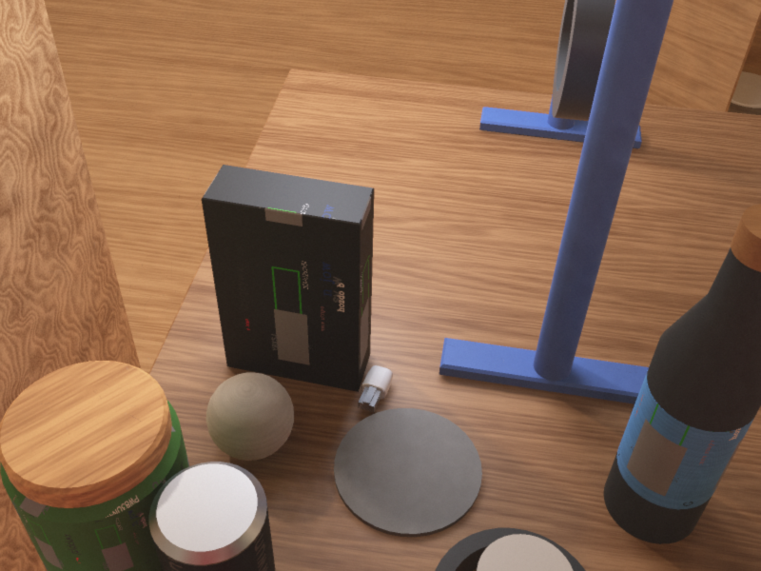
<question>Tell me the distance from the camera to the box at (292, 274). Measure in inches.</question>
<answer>20.9in.</answer>
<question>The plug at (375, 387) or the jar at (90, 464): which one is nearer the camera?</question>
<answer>The jar.</answer>
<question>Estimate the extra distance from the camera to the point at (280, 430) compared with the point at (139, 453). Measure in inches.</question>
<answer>5.8in.</answer>
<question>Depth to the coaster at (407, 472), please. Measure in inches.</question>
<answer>21.4in.</answer>
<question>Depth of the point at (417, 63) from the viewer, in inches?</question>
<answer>92.6in.</answer>
